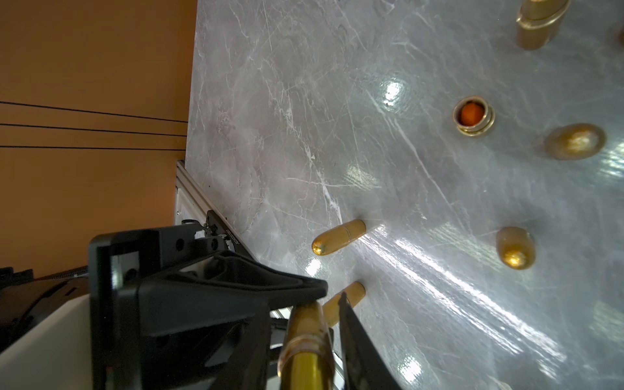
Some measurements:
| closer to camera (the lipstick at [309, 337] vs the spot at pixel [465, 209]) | the lipstick at [309, 337] |
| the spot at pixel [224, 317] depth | 9.4 cm |
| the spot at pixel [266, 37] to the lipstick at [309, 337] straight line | 34.4 cm |
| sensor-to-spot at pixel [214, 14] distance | 39.4 cm |
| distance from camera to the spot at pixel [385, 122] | 20.7 cm |
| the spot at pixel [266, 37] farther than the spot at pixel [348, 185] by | 6.7 cm |
